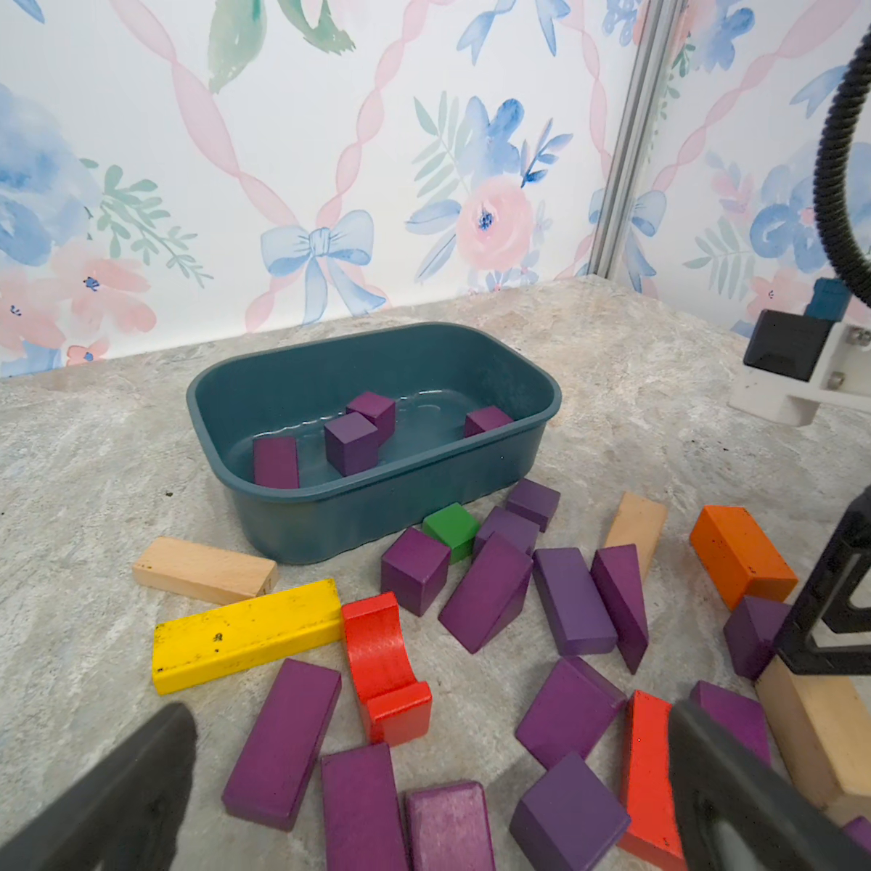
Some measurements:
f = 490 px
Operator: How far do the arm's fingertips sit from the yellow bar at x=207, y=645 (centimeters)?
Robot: About 18.4cm
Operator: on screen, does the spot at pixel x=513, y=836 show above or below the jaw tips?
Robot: Below
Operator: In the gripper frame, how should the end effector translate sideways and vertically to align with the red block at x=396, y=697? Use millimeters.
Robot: 16mm to the left, 100mm down
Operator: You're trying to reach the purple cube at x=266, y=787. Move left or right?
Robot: Left
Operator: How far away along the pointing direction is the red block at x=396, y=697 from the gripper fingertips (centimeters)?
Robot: About 8.0cm
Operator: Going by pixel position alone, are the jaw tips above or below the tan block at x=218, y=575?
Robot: Below
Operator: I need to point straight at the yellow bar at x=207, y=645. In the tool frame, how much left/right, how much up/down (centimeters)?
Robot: 10.9cm to the left, 10.2cm down
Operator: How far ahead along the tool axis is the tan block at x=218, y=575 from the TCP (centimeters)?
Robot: About 14.7cm
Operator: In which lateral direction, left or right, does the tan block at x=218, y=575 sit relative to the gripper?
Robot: Left
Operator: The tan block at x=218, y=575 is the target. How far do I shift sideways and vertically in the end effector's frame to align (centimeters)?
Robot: 11.8cm to the left, 9.5cm down
